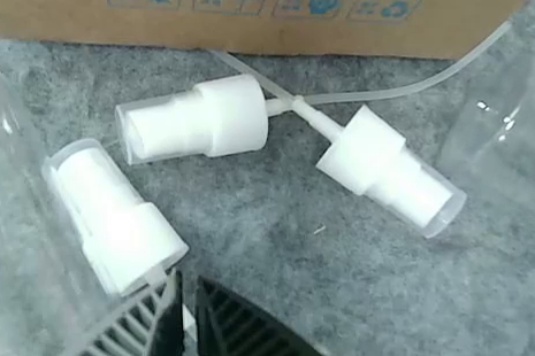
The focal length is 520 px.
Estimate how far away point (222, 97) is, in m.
0.149
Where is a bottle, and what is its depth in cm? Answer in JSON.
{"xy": [4, 287], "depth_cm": 13.8}
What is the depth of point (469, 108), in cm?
16.4
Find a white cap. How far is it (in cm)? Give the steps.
Position in the image: (215, 120)
Edge pixels: (119, 134), (265, 109)
Apparent span = √((265 - 119)² + (134 - 109)²) = 148 px
Actual span ≈ 4.3 cm
Distance from the camera = focal length · actual span / apparent span = 520 · 4.3 / 148 = 15.1 cm
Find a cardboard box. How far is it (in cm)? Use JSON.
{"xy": [315, 20], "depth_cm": 15.7}
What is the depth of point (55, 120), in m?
0.147
